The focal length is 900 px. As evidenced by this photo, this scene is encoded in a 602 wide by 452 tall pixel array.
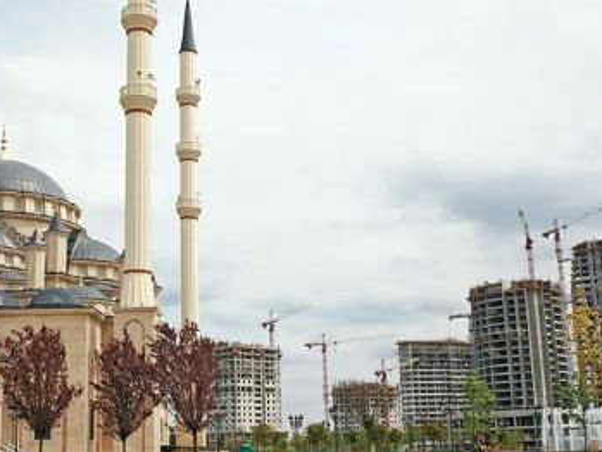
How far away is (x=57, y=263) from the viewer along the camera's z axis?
48016 millimetres

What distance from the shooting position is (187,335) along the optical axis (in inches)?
1122

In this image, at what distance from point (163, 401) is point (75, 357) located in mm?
9234

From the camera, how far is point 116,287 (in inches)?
2088

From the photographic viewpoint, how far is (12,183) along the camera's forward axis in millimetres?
52014

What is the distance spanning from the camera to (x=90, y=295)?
46.1 metres

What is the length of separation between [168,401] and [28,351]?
7.83 meters

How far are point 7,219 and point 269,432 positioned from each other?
100 feet

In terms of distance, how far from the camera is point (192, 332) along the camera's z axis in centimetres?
2877

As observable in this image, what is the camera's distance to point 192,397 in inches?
1144

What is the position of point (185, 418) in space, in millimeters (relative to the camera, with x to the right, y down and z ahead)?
(-3731, 6121, 29013)

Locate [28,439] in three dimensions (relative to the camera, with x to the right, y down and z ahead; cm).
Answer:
(-1105, 862, 3621)

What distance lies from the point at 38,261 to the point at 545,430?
30627 millimetres

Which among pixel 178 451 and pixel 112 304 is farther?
pixel 112 304

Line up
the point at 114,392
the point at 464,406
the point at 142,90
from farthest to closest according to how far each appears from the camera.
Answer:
the point at 464,406 → the point at 142,90 → the point at 114,392

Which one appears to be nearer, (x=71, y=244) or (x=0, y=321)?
(x=0, y=321)

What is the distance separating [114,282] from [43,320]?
51.0 ft

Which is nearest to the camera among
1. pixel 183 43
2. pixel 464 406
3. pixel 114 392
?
pixel 114 392

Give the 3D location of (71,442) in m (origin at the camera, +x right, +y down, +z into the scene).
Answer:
(-9.35, 8.79, 36.55)

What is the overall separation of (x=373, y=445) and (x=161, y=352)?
29540mm

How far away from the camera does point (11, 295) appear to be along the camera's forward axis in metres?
40.1

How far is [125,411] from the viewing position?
26.4 m
